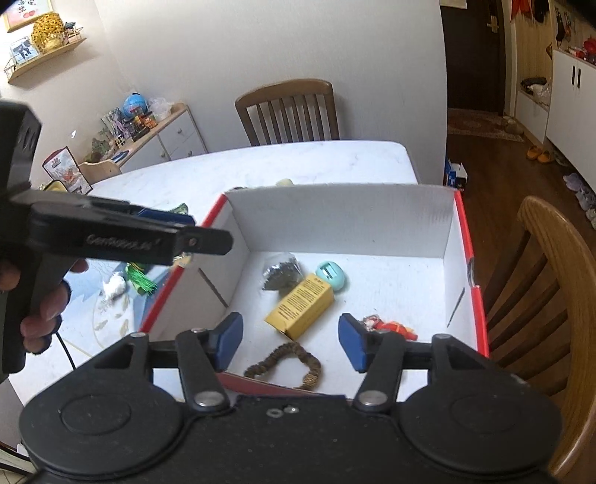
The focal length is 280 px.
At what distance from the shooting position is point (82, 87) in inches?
34.78

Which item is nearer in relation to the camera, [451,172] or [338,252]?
[338,252]

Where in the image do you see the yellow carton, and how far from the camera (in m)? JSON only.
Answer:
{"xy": [301, 306], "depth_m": 0.287}

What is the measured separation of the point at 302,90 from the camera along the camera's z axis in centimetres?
104.3

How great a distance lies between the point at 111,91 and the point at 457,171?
192.2 centimetres

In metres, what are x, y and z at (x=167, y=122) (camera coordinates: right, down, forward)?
(-0.602, -0.634, 1.129)

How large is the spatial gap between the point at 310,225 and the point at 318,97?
0.985 metres

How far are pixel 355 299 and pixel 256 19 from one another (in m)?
1.218

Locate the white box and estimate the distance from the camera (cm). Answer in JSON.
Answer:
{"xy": [335, 220], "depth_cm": 32.5}

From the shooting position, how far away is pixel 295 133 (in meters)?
1.245

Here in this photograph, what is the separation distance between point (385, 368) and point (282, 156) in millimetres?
584

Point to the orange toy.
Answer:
(391, 328)

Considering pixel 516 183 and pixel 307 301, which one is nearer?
pixel 307 301

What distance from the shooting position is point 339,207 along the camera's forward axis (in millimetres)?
310

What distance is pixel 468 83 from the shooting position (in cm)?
190.8

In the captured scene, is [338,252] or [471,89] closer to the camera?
[338,252]

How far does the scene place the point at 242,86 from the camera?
1.138m

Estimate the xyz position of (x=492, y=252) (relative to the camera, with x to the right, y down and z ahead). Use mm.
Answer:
(992, -7, 1117)

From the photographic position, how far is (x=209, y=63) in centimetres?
105.5

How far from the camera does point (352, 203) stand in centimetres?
30.1
